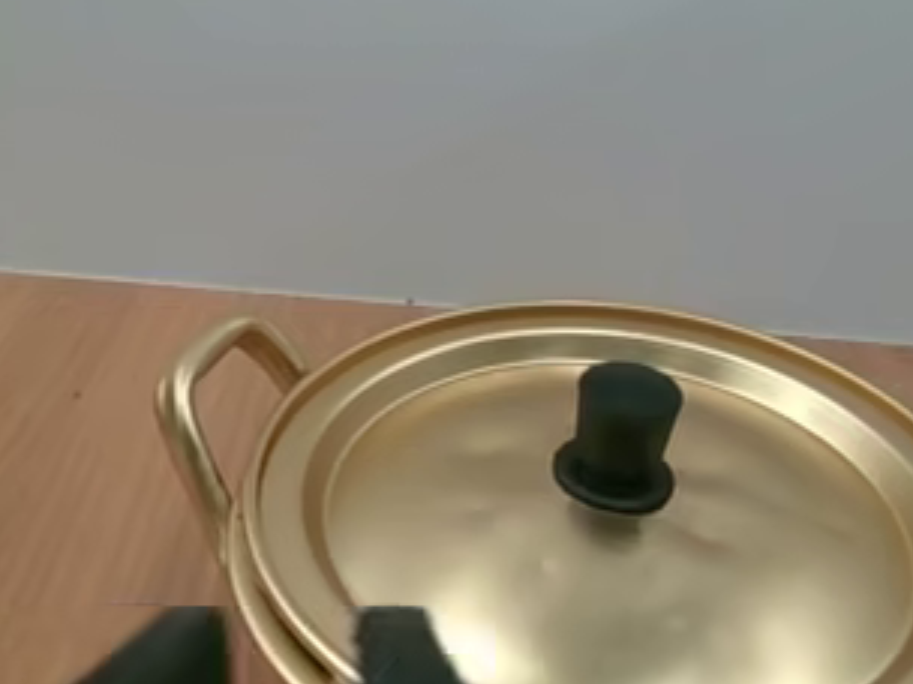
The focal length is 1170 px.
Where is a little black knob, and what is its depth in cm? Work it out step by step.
Location: (620, 436)
Endpoints: (608, 510), (626, 364)
Size in pixels = sqrt((626 - 608)^2 + (510 - 364)^2) = 147 px
Real size: about 3.1 cm
Distance from the camera = focal length * real size / size in pixels = 1170 * 3.1 / 147 = 24.7 cm
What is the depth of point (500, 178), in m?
0.47
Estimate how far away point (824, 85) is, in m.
0.45
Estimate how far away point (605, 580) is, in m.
0.23
